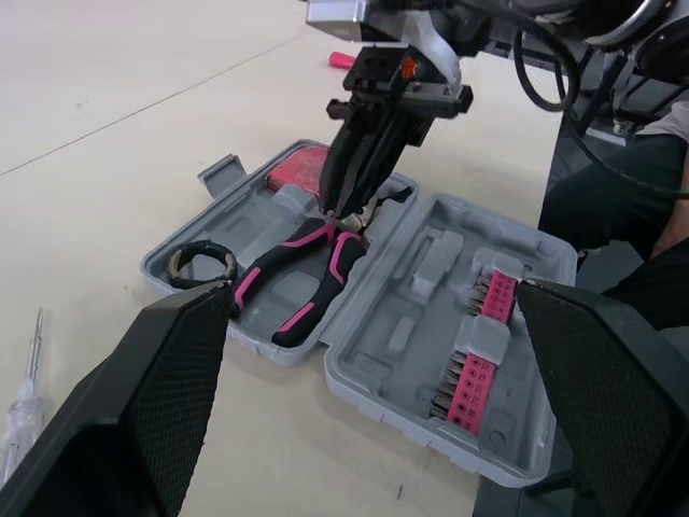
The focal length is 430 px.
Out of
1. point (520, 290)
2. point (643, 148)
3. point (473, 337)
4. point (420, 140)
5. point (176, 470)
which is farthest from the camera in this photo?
point (643, 148)

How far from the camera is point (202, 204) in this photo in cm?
33.1

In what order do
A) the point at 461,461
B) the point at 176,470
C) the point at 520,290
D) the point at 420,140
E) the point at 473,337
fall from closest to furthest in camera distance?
the point at 176,470 → the point at 520,290 → the point at 461,461 → the point at 473,337 → the point at 420,140

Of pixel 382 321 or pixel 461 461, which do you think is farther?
pixel 382 321

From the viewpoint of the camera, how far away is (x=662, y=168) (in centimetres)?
80.9

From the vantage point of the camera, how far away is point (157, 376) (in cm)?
6.4

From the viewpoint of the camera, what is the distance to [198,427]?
0.081m

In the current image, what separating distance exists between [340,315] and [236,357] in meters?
0.064

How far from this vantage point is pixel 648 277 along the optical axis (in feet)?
2.620

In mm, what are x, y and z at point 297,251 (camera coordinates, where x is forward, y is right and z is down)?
(281, -30, -7)

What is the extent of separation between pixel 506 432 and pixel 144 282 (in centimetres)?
23.0

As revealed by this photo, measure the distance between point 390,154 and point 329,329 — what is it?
0.366ft

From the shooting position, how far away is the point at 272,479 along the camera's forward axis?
0.639ft

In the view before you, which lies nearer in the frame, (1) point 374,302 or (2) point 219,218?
(1) point 374,302

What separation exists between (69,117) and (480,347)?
40.5 centimetres

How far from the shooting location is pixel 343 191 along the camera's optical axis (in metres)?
0.255

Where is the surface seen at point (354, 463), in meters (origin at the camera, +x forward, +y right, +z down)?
(0.204, 0.005, 0.098)

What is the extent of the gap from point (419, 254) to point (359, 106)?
11.1cm

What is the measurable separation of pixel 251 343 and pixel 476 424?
122 millimetres

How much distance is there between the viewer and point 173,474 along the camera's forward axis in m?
0.070

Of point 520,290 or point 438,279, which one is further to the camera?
point 438,279

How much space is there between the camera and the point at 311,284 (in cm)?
27.5

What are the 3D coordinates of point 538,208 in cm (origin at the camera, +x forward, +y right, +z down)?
(39.1, 18.2, -5.0)
